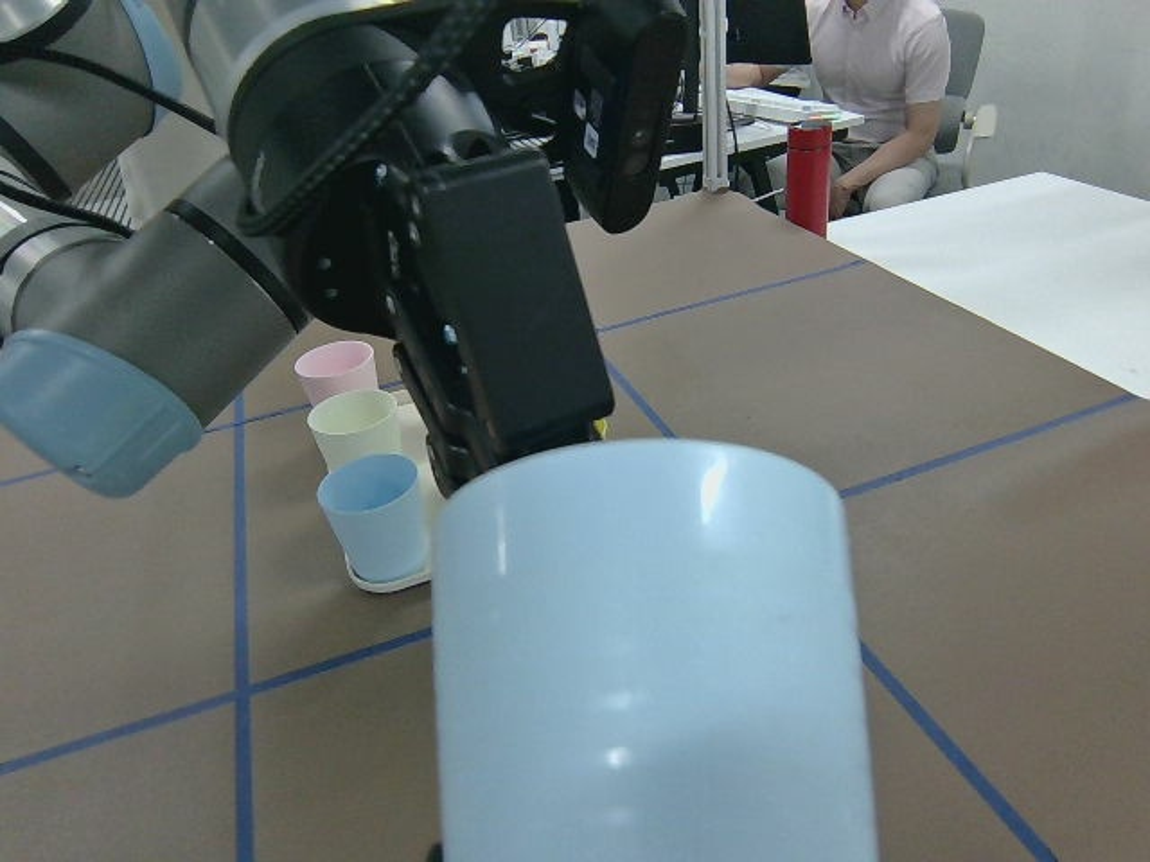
> what depth is the light-blue cup located at (369, 498) at
667mm
> Tell me how wide the light-blue cup located at (369, 498) is.
65mm
> In the real world, how long is the light-blue cup located at (369, 498)?
104mm
